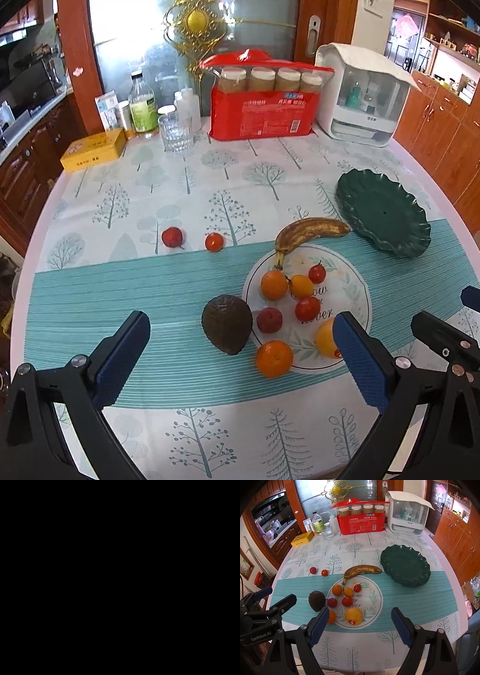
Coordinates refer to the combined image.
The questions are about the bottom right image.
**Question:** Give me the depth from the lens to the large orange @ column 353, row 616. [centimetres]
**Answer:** Somewhere near 24.5 cm.

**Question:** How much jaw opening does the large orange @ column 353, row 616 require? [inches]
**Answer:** Best guess: 2.1 in.

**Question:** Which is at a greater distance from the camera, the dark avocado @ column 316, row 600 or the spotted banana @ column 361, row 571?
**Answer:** My answer is the spotted banana.

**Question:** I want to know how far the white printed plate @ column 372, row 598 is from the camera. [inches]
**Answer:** Estimated at 12.4 in.

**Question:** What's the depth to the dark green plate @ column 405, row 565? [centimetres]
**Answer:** It's about 36.7 cm away.

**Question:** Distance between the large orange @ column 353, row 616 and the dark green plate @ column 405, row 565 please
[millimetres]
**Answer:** ~304 mm

